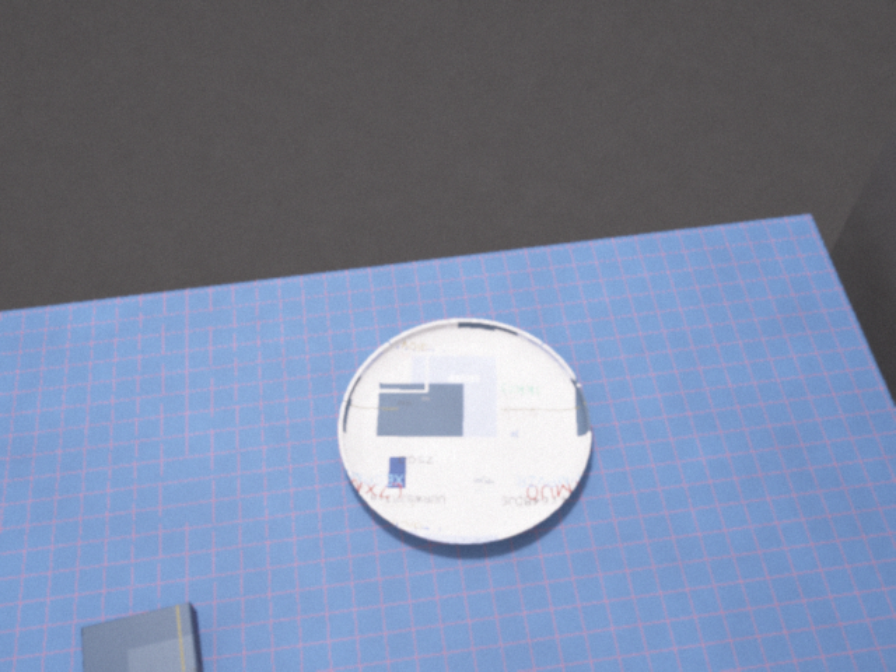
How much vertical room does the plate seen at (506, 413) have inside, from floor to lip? Approximately 0.4 inches.
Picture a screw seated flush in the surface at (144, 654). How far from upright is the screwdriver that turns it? Approximately 0°.
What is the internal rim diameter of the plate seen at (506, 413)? Approximately 6.0 inches.
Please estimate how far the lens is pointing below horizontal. Approximately 57°.
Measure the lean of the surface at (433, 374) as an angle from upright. Approximately 90°.
